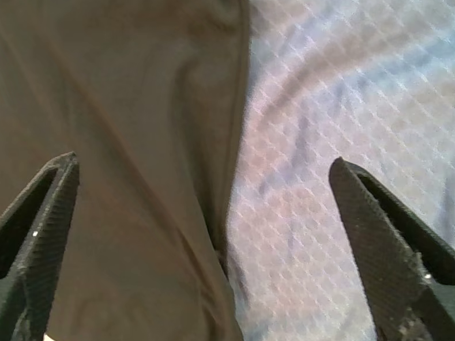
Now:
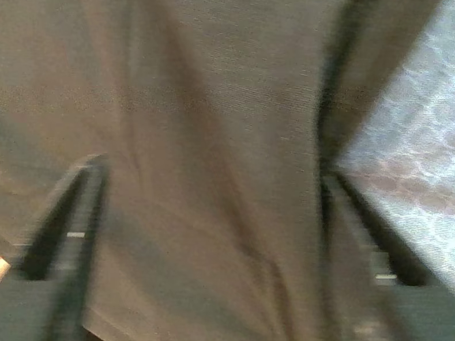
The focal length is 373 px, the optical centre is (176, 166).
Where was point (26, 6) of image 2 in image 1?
out of view
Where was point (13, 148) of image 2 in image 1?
out of view
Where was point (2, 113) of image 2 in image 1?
out of view
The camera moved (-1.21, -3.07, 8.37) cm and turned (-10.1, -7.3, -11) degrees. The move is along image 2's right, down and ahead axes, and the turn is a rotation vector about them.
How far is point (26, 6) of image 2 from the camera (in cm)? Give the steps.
Match in image 1: out of view, so can't triangulate
Depth by eye ~ 15.6 cm
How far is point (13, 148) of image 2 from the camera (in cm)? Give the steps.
Match in image 1: out of view, so can't triangulate
Depth by eye ~ 18.7 cm
